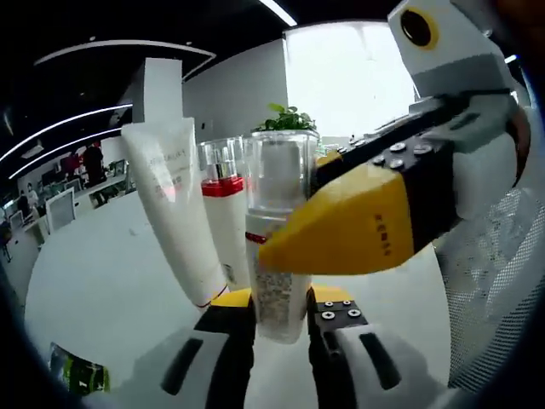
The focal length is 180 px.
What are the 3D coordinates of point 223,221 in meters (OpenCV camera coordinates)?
(-0.045, 0.014, 0.150)

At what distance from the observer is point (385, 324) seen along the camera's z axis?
123mm

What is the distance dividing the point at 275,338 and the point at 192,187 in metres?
0.119

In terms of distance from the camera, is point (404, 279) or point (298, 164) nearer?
point (298, 164)

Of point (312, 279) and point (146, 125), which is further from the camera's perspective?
point (312, 279)

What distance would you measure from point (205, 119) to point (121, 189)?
1.977 m

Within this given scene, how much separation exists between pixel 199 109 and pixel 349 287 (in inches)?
146.15

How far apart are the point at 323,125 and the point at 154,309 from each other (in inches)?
100.11

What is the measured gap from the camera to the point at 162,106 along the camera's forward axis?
6.762 feet

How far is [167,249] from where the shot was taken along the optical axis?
10.9cm

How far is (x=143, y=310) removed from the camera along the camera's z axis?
0.146m

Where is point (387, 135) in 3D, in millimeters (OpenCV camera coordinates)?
(56, -35, 74)

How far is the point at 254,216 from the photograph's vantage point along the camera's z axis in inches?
2.63

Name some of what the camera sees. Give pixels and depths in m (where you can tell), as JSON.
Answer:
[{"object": "red-collared pump bottle", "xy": [223, 213], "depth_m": 0.148}, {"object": "white tube", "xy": [174, 204], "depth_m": 0.107}, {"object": "clear-capped bottle", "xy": [278, 298]}, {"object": "white table", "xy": [94, 281]}]

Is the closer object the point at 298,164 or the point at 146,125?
the point at 298,164

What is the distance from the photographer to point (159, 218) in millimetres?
99

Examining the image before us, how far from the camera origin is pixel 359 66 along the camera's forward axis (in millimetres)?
1640

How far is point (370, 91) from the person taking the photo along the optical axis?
68.30 inches
